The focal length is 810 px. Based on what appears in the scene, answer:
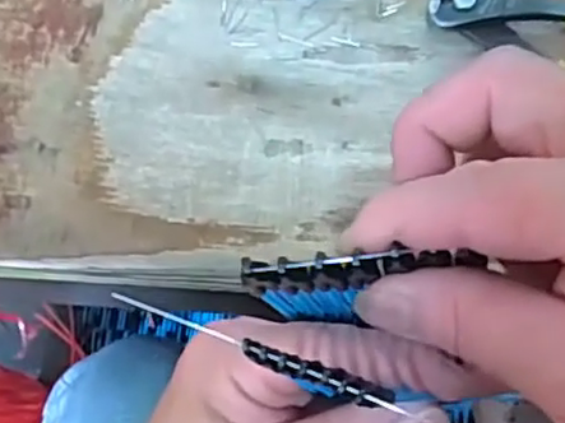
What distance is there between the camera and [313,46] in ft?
1.191

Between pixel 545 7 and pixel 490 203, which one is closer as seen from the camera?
pixel 490 203

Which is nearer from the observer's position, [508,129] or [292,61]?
[508,129]

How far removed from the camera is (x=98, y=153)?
0.344m

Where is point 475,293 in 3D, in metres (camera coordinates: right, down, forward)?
(0.042, 0.018, 0.177)

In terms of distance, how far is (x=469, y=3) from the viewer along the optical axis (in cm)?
35.2

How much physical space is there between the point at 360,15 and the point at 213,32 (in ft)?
0.223

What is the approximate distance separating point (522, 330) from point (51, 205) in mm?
222

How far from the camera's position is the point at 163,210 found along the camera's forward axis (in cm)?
33.2

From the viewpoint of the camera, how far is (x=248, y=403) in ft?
0.757

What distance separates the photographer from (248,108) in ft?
1.153

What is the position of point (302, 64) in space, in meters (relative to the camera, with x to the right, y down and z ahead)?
(0.009, -0.066, 0.359)

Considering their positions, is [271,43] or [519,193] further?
[271,43]

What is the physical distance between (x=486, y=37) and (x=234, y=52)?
11.5 centimetres

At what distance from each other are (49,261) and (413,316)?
0.188 m

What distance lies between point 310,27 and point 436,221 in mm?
215

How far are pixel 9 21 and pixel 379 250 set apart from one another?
260 mm

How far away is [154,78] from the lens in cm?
35.9

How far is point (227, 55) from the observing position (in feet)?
1.186

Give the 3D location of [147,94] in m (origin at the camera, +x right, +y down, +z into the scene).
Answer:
(-0.059, -0.051, 0.355)

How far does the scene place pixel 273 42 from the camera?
36.5cm
